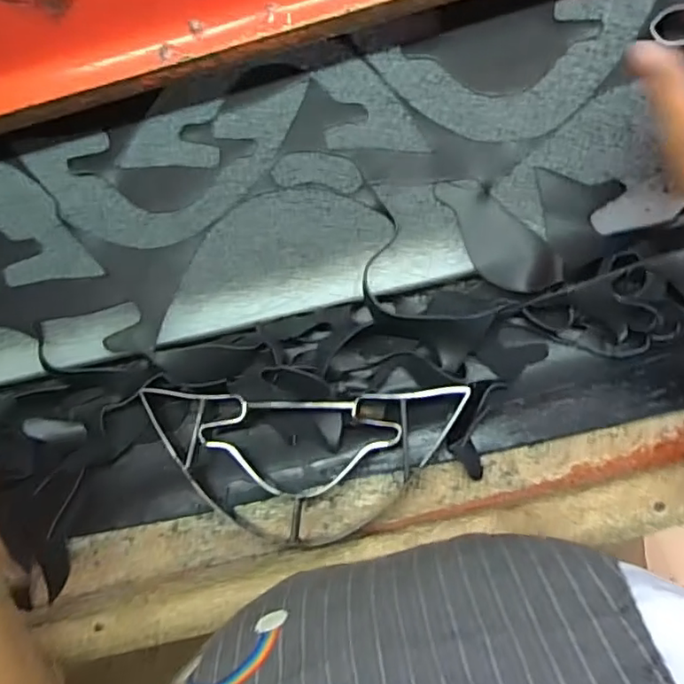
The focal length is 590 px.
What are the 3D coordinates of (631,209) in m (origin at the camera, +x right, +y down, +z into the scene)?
(0.227, -0.104, 0.465)

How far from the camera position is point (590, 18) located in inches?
18.77

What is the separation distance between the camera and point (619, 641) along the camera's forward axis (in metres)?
0.240

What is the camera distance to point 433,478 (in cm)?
48.4

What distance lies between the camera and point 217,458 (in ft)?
1.652

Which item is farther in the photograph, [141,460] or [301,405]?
[141,460]

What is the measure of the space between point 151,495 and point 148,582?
7.0 cm

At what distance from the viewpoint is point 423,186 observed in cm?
48.1

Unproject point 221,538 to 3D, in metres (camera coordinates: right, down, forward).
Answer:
(-0.101, 0.163, 0.492)

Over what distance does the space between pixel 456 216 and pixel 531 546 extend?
270 millimetres

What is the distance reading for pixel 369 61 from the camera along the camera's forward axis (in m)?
0.493

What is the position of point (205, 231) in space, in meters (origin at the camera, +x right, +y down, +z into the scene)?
(-0.114, -0.092, 0.493)

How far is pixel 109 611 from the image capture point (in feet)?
1.517

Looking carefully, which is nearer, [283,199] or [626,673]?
[626,673]

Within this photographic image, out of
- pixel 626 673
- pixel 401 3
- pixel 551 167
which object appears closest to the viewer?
pixel 626 673

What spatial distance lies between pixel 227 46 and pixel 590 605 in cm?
42.2

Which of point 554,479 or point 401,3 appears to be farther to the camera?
point 554,479

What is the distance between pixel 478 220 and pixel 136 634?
418mm

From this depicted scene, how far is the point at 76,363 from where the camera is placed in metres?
0.492

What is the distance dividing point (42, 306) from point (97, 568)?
22.5 centimetres

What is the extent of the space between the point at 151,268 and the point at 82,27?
0.610 feet

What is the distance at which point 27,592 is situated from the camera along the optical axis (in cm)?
48.9

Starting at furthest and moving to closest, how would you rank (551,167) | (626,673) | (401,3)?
(551,167) → (401,3) → (626,673)
